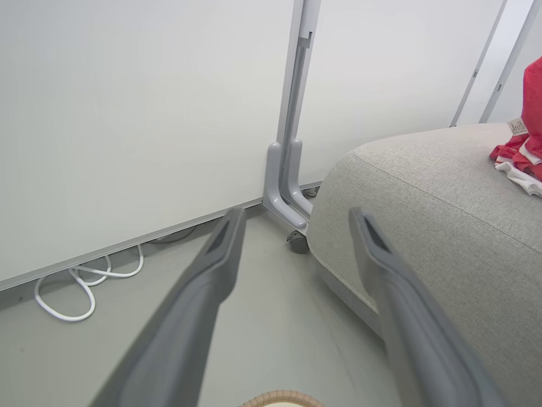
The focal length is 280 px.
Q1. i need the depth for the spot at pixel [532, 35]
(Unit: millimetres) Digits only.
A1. 943

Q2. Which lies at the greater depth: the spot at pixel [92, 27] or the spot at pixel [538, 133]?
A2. spot at pixel [92, 27]

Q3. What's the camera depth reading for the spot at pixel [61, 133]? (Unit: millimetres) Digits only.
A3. 450

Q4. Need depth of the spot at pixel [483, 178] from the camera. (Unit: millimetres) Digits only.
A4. 361

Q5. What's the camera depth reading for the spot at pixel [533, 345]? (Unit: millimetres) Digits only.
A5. 265

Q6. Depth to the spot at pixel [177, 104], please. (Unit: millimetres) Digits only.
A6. 530

